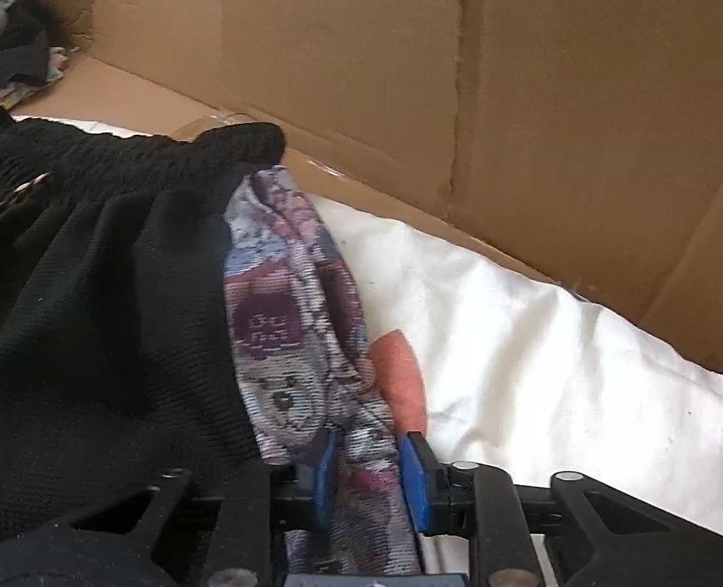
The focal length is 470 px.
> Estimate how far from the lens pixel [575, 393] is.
6.2 in
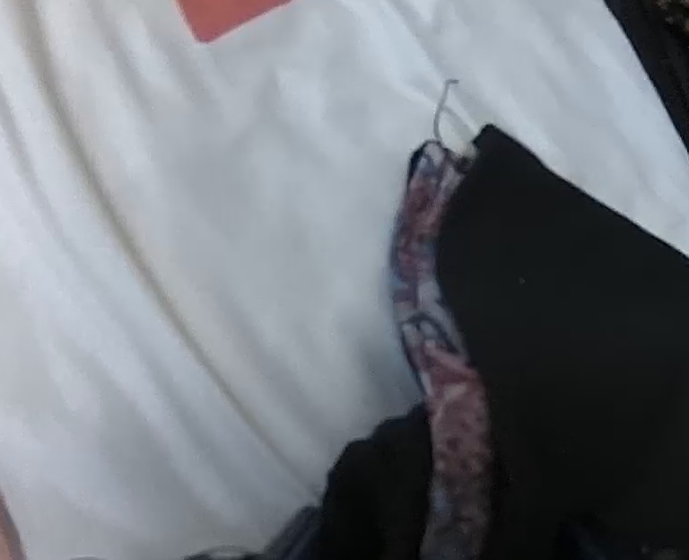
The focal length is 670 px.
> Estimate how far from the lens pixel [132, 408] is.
5.9 in
